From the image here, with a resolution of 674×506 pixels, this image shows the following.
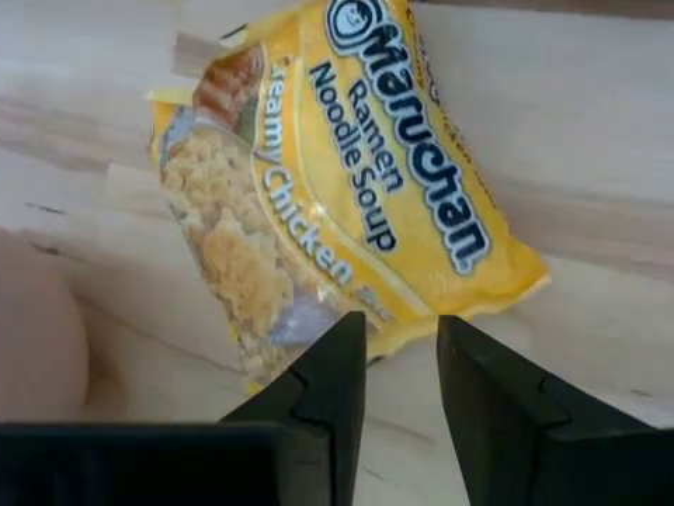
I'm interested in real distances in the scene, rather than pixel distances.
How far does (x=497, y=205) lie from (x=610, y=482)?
13.6 centimetres

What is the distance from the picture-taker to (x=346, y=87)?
150mm

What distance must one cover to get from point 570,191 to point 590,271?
30mm

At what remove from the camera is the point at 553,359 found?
162 millimetres

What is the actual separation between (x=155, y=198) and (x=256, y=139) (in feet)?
0.285

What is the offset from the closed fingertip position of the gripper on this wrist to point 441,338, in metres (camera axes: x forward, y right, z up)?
(-0.013, 0.006, 0.001)

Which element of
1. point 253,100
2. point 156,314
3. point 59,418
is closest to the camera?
point 253,100

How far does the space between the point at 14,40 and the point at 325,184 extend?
222mm

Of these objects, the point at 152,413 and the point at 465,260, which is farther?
the point at 152,413

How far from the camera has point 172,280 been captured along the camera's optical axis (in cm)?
21.9

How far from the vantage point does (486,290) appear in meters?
0.145

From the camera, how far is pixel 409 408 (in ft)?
0.589

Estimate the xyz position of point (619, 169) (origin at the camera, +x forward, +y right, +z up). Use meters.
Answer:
(0.155, 0.100, 0.030)

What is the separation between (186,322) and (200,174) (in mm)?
82

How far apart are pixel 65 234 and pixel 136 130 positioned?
0.221 feet

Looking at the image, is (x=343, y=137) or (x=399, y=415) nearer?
(x=343, y=137)

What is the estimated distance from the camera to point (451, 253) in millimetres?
141

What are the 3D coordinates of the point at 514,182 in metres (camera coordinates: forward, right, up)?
(0.167, 0.067, 0.027)

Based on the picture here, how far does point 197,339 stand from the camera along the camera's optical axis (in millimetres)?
214

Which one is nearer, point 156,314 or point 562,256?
point 562,256

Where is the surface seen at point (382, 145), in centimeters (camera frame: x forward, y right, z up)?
(14.0, 1.4, 3.3)

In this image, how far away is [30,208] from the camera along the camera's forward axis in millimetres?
249

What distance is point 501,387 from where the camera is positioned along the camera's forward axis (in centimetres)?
6.7

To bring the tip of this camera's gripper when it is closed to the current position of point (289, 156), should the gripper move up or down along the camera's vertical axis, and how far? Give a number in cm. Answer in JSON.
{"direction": "up", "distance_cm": 5.1}

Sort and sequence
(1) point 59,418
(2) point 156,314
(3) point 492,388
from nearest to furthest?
(3) point 492,388
(1) point 59,418
(2) point 156,314

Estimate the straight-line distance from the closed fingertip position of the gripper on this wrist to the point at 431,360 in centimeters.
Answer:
7.5

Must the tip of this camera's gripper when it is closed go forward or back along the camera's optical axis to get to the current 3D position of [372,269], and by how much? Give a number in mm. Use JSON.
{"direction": "forward", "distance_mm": 35}
